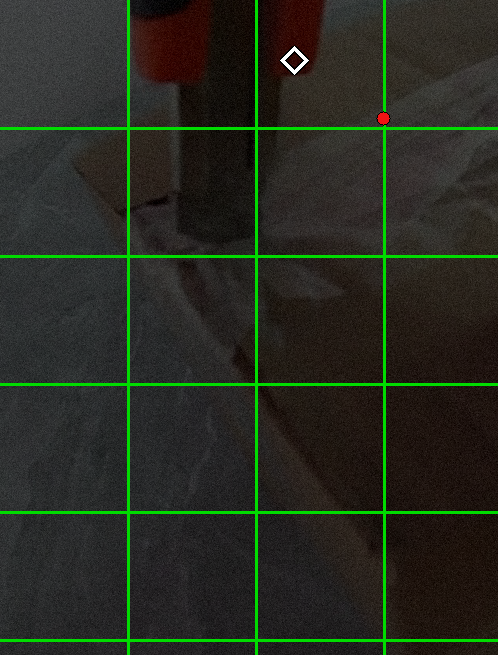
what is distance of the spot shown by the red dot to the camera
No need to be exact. From the viewpoint of this photo, the spot shown by the red dot is 13 cm away.
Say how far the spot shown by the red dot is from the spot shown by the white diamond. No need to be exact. Going straight from the spot shown by the red dot to the spot shown by the white diamond covers 5 cm.
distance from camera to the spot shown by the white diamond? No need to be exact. The depth of the spot shown by the white diamond is 9 cm.
